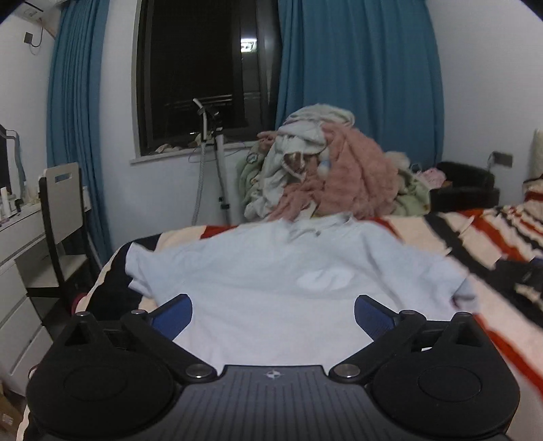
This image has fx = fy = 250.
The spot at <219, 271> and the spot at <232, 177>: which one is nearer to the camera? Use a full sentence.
Of the spot at <219, 271> and the spot at <232, 177>, the one in front from the camera's view is the spot at <219, 271>.
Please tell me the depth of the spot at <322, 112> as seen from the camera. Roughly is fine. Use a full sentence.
Seen from the camera, the spot at <322, 112> lies at a depth of 4 feet.
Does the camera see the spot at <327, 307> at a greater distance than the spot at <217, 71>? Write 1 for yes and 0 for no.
0
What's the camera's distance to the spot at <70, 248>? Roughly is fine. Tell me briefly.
The camera depth at the spot at <70, 248> is 5 feet.
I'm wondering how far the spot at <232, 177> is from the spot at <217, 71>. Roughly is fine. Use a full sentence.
The straight-line distance between the spot at <217, 71> and the spot at <232, 177> is 3 feet.
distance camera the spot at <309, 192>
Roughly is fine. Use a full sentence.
Seen from the camera, the spot at <309, 192> lies at a depth of 4 feet.
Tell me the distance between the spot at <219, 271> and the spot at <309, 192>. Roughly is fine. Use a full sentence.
The estimated distance from the spot at <309, 192> to the spot at <219, 271> is 3 feet.
